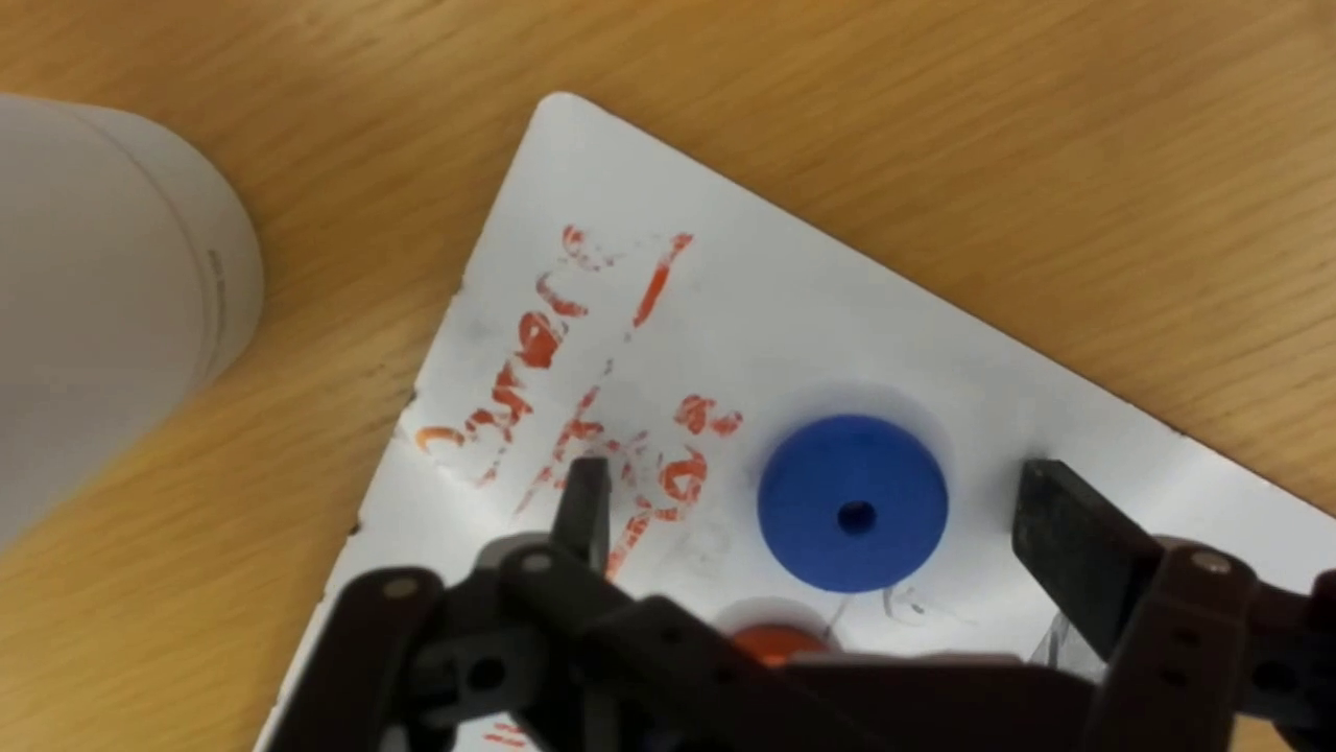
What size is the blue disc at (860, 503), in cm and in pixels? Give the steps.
Real span: about 3.8 cm
Endpoints: (758, 503), (947, 503)
Span in the image = 947 - 758 = 189 px
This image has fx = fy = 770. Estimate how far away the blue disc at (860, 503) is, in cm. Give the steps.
Distance from the camera = focal length * real span / span in the image = 770 * 3.8 / 189 = 15.5 cm
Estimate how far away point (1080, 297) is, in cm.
15.5
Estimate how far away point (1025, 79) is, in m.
0.142
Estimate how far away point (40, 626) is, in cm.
19.5
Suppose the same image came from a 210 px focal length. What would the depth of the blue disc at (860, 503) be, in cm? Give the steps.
Distance from the camera = focal length * real span / span in the image = 210 * 3.8 / 189 = 4.2 cm
